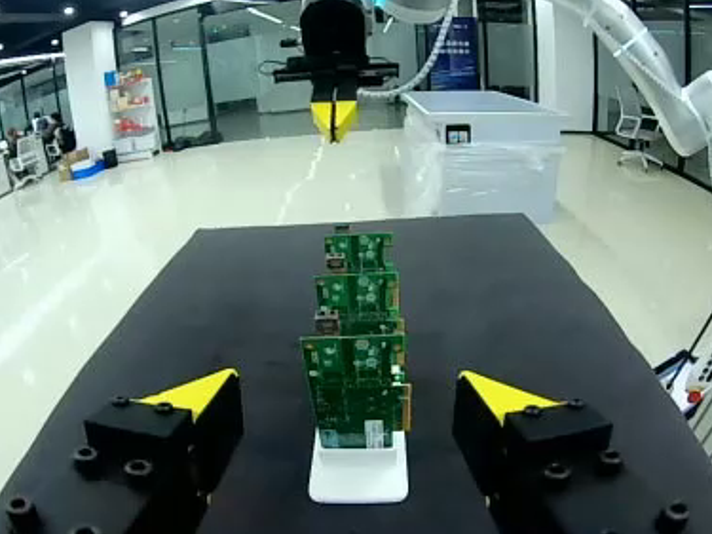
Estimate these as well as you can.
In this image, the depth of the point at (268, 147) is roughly 505.3 centimeters.
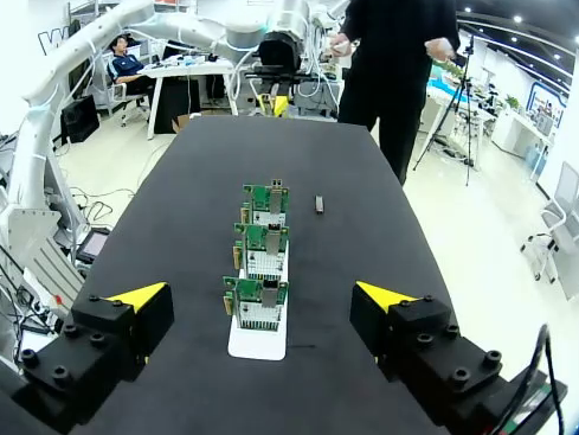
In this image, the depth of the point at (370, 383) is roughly 28.3 centimeters.
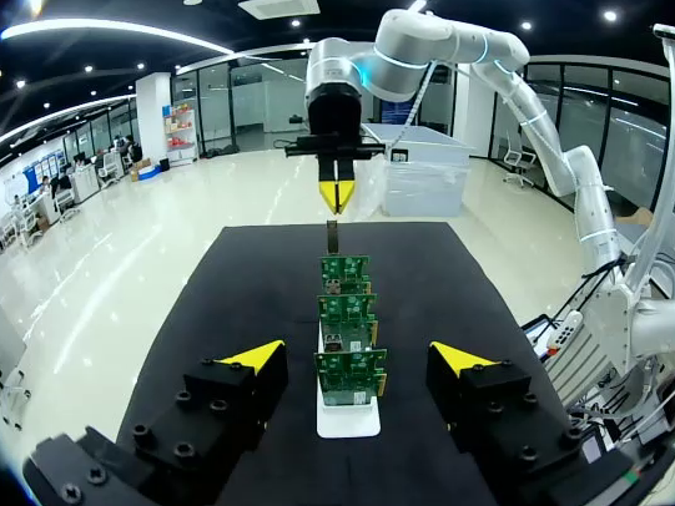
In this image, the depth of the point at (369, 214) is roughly 270.8 centimeters.
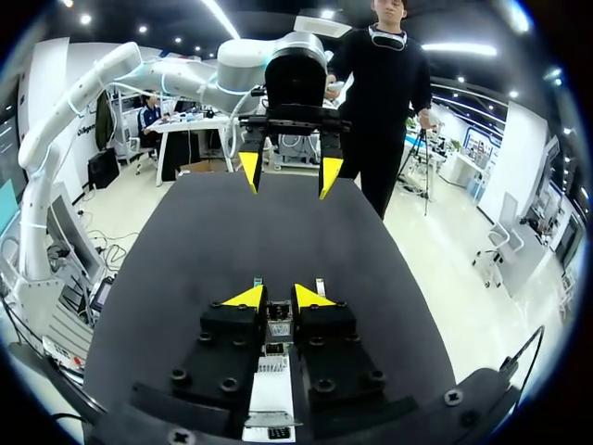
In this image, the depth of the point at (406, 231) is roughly 177.1 centimeters.
